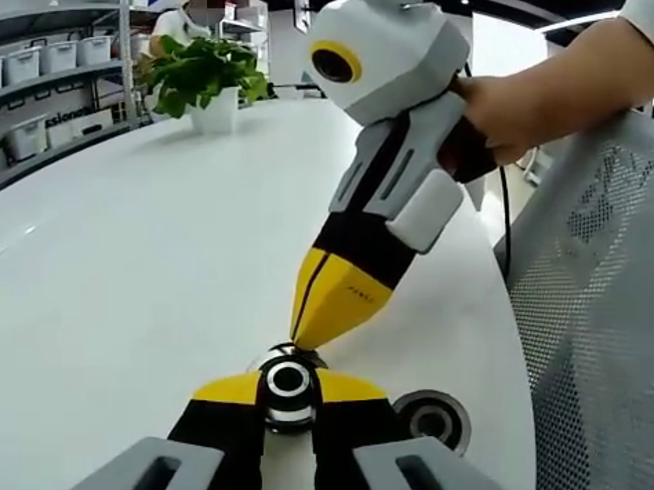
**Ranking the point at (244, 293) and the held wheel at (286, 384) by distance from the camera, which comes out farther?**
the point at (244, 293)

**Ranking the point at (228, 180) and the point at (395, 392) by distance from the camera, which comes out farther?**
the point at (228, 180)

**Ranking the point at (246, 18) and the point at (251, 231) by distance from the camera, which comes out farther?**
the point at (246, 18)

**Ranking the point at (461, 305) and the point at (388, 363) by distance from the camera, which comes out farther?**
the point at (461, 305)

**Can you measure the held wheel at (286, 384) to the point at (461, 305)? (in cm)**
13.8 cm

